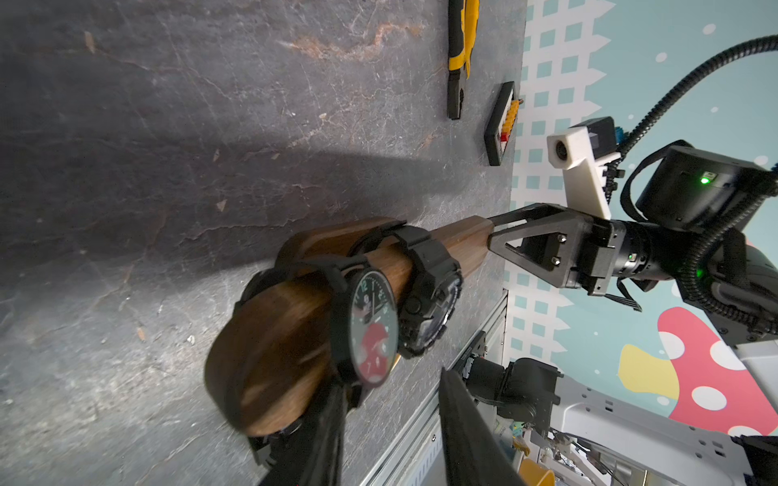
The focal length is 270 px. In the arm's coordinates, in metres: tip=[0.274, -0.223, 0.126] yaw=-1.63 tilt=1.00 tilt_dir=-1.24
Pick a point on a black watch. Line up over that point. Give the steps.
Black watch: pixel (428, 306)
Where the gripper would land: (380, 383)
Gap right in the image ≈ 0.045 m
Gap up in the image ≈ 0.012 m
Image right, in the arm's axes = (cos(yaw), sin(yaw)) = (cos(-1.63), sin(-1.63)) = (-0.059, -0.998)
Image up, in the arm's axes = (-sin(yaw), cos(yaw)) = (0.998, -0.059)
Move = gap right × image right + gap up × image up = 0.045 × (-0.059, -0.998) + 0.012 × (0.998, -0.059) = (0.009, -0.046) m
Target = tip + move = (0.274, -0.223) + (0.009, -0.046) = (0.283, -0.269) m
Length of the move = √(0.009² + (-0.046)²) = 0.047 m
Lined up to begin with (within 0.02 m)? 0.047 ≥ 0.02, so no
